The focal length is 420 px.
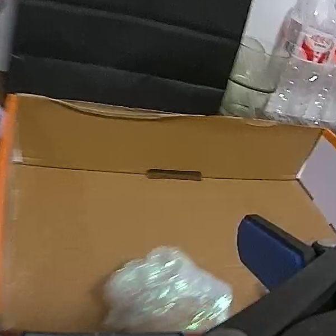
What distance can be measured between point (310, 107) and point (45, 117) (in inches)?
16.35

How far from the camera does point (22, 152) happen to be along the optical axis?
359mm

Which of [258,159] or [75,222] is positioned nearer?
[75,222]

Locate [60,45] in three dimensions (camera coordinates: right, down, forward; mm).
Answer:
(-114, -131, 426)

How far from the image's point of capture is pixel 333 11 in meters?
0.53

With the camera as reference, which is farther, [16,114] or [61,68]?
[61,68]

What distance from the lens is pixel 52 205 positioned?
33.5cm

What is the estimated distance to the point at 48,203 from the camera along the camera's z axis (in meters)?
0.33

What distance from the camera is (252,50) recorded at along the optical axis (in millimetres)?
565

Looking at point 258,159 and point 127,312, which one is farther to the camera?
point 258,159

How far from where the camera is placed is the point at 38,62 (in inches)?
16.88

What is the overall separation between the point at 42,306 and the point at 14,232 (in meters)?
0.07

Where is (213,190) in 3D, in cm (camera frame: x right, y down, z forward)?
(4.5, 2.2, 41.4)

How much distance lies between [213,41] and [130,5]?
10.0 cm

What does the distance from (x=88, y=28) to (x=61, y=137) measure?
5.40 inches

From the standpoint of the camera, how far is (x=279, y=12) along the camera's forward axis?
562 millimetres

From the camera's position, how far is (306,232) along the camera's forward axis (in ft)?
1.29

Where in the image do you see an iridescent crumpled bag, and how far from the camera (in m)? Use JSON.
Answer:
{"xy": [166, 291], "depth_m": 0.237}
